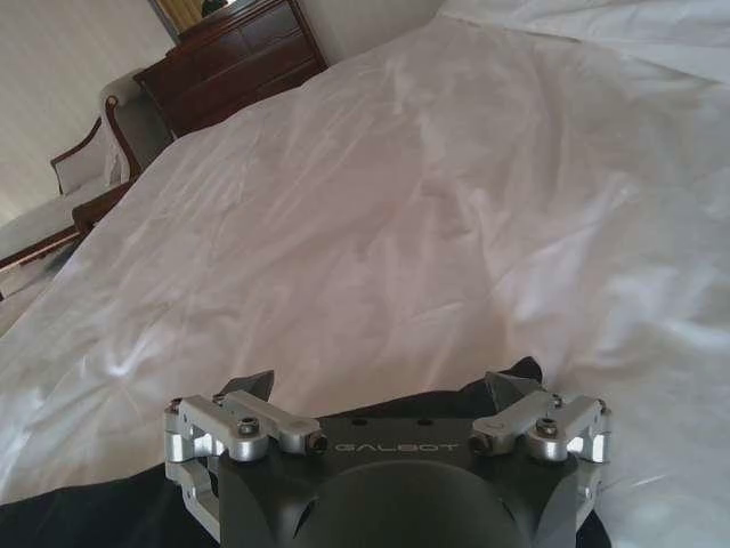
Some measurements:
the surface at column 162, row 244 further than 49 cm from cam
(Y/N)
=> Y.
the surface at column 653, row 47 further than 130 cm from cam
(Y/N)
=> N.
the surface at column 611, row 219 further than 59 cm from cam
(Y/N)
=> N.
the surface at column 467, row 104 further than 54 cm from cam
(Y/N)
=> Y.
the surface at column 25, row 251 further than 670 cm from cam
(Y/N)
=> N.
